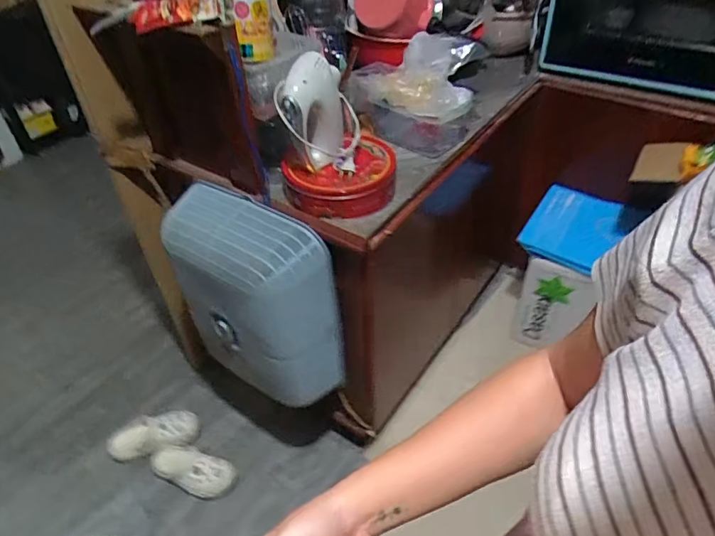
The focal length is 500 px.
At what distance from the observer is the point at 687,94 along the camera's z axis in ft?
4.366

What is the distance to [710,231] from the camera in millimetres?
236

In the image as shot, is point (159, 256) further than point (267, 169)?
Yes

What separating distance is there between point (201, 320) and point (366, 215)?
0.494 metres

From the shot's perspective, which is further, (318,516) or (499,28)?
(499,28)

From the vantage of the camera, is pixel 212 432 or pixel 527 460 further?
pixel 212 432

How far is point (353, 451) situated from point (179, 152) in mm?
953

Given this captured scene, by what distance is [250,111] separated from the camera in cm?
97.2

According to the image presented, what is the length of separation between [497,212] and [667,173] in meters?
0.622

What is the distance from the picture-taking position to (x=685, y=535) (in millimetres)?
207

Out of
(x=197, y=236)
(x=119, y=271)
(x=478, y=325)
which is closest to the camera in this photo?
(x=197, y=236)

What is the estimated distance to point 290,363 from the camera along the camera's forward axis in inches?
43.47

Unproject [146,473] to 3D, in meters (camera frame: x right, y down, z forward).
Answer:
(-0.623, 0.606, 1.472)

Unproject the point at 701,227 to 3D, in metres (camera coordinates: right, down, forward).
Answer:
(0.166, -0.019, 0.242)

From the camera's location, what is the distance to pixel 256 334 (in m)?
1.046

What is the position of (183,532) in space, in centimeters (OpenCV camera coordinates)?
(-45.3, 68.7, 129.8)

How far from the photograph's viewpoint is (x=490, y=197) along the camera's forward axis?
5.562ft

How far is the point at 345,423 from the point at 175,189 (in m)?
0.784

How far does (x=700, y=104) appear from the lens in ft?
4.306

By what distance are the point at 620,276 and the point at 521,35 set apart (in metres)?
1.382

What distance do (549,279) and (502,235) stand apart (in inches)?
16.86

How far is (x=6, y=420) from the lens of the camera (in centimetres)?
163.2

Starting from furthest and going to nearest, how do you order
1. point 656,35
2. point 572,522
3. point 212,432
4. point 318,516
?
point 212,432 > point 656,35 > point 318,516 > point 572,522
